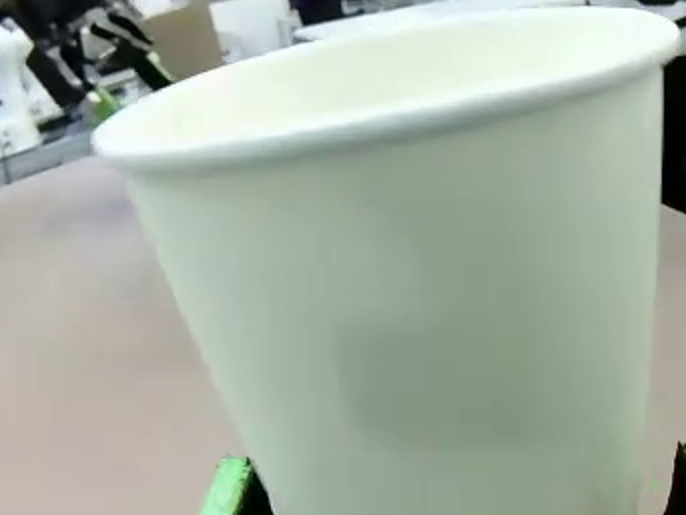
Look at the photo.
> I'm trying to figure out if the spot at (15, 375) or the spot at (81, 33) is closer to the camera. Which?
the spot at (15, 375)
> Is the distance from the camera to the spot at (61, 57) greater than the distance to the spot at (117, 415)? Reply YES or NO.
YES
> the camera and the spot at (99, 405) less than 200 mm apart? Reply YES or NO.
NO
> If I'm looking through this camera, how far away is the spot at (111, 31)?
639 mm
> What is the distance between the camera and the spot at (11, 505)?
296 mm
